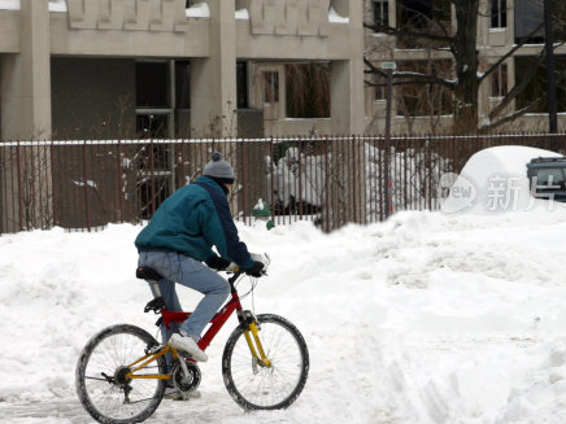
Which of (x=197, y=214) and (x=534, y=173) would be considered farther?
(x=534, y=173)

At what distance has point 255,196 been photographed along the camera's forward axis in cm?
3053

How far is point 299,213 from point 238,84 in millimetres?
13347

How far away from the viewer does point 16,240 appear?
20.0 m

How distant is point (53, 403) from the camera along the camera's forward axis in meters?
11.3

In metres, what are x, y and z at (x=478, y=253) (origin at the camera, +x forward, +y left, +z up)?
(16.99, -2.26, -0.48)

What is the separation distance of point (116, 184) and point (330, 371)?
15.1m

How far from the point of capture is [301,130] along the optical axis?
253 feet

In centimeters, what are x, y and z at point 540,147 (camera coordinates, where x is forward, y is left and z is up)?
(3697, -647, 163)

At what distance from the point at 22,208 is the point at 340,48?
1836 centimetres

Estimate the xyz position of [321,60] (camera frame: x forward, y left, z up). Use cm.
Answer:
(4190, -110, 437)

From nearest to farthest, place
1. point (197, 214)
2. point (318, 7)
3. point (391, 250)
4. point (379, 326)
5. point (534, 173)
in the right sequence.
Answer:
1. point (197, 214)
2. point (379, 326)
3. point (391, 250)
4. point (534, 173)
5. point (318, 7)

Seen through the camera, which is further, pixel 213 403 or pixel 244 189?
pixel 244 189

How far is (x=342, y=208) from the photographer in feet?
105

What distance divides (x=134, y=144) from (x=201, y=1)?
12.5 m

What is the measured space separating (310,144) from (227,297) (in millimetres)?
20910

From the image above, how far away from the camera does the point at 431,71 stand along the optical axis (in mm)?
74914

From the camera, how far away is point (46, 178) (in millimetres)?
25699

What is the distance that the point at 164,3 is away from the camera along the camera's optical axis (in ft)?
122

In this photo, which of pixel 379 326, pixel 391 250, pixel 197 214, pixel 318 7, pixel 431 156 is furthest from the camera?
pixel 318 7

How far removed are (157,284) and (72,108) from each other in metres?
28.3

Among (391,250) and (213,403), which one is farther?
(391,250)

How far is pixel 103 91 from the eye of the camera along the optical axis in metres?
38.9
